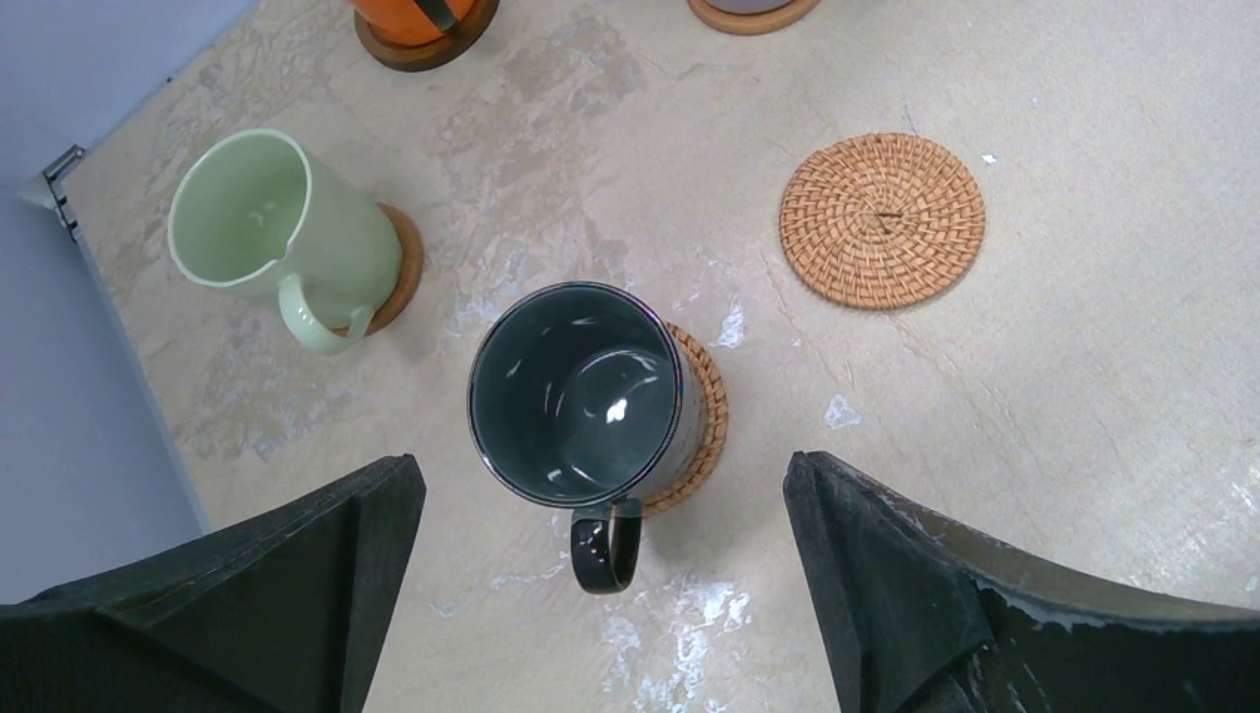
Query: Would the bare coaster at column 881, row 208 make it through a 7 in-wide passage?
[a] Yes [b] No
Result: [a]
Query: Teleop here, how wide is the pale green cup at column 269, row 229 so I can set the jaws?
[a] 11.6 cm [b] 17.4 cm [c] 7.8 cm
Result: [c]
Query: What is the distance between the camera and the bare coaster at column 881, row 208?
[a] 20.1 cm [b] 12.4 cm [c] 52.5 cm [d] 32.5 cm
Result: [d]
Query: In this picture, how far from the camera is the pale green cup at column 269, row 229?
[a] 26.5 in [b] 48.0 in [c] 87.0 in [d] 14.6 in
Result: [d]
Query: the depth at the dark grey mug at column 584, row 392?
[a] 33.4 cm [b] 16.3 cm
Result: [a]
